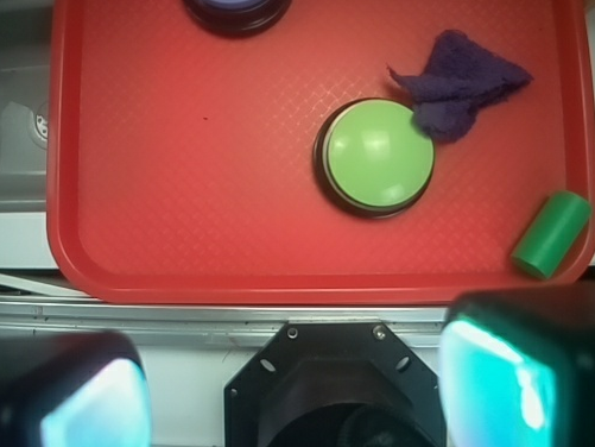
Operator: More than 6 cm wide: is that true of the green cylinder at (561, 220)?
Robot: No.
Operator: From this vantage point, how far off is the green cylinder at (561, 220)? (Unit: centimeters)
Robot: ~27.3 cm.
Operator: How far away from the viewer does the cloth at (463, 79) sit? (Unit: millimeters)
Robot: ~278 mm.
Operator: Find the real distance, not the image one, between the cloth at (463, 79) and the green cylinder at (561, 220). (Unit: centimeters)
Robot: ~12.4 cm.
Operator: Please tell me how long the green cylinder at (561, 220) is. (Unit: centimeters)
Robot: ~6.5 cm.
